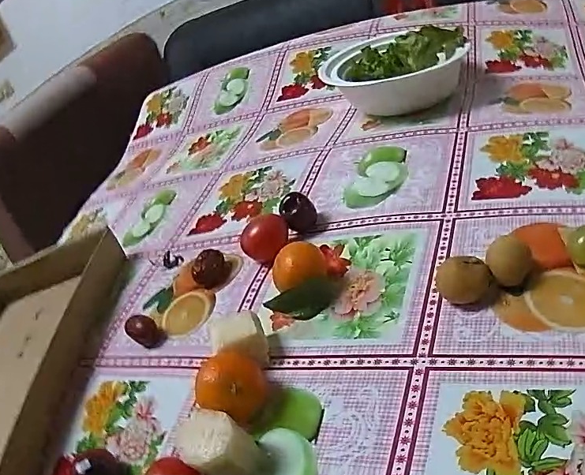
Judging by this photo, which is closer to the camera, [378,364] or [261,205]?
[378,364]

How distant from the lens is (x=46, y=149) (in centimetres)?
144.8

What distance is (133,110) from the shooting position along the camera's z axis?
70.97 inches

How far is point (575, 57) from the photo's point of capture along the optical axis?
1.475ft

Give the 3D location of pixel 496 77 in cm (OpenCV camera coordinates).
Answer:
(20.2, -18.1, 46.8)

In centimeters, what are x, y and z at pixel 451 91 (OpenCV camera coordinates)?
(14.3, -14.9, 44.2)

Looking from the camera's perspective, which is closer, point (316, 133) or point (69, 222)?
point (316, 133)

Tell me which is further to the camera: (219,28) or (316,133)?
(219,28)

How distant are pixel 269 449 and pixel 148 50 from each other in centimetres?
200.4

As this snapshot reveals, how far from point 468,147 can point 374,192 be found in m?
0.09

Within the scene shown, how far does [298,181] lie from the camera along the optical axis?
0.42 m

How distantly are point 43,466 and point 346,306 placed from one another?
0.23 meters

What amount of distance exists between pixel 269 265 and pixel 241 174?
167mm

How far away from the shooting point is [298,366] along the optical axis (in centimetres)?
25.3

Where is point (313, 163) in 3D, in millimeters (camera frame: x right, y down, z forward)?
(16, -66, 434)

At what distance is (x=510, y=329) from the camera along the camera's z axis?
216mm

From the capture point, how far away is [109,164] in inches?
66.34

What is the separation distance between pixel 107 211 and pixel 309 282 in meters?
0.38

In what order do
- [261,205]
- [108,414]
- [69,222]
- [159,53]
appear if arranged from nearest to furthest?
1. [108,414]
2. [261,205]
3. [69,222]
4. [159,53]

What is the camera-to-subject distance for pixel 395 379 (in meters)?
0.22

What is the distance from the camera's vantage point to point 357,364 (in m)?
0.24

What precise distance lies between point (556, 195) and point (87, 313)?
0.36m

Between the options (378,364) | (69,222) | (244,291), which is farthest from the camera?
(69,222)
